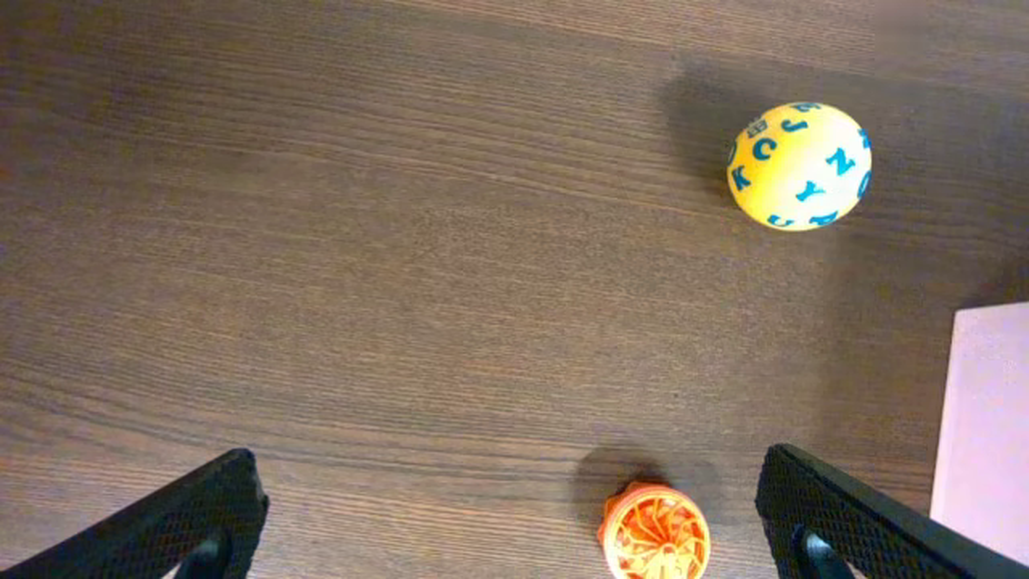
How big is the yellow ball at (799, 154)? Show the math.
Real span: about 6.2 cm
Opposite edges: (799, 103), (799, 230)
Span in the image = 230 - 103 = 127 px
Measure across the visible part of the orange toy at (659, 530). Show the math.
Real span: about 5.2 cm
Opposite edges: (598, 530), (708, 530)
Span in the image = 708 - 598 = 110 px
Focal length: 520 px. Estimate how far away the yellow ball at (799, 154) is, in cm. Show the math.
Distance from the camera = focal length * real span / span in the image = 520 * 6.2 / 127 = 25.4 cm
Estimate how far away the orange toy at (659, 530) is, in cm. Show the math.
Distance from the camera = focal length * real span / span in the image = 520 * 5.2 / 110 = 24.6 cm
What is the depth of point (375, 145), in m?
0.299
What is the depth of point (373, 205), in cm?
29.4
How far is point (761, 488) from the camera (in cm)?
9.6
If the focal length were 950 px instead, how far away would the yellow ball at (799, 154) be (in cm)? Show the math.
Distance from the camera = focal length * real span / span in the image = 950 * 6.2 / 127 = 46.4 cm
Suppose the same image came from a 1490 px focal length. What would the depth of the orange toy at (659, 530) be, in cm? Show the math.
Distance from the camera = focal length * real span / span in the image = 1490 * 5.2 / 110 = 70.4 cm
